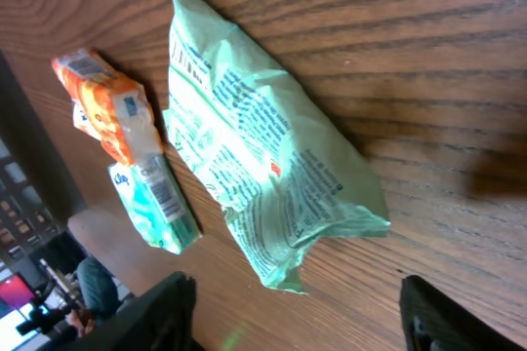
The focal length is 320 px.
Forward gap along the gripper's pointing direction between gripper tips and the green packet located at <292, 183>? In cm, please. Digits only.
2
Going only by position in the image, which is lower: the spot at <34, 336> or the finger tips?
the spot at <34, 336>
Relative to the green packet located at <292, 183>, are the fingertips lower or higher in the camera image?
lower
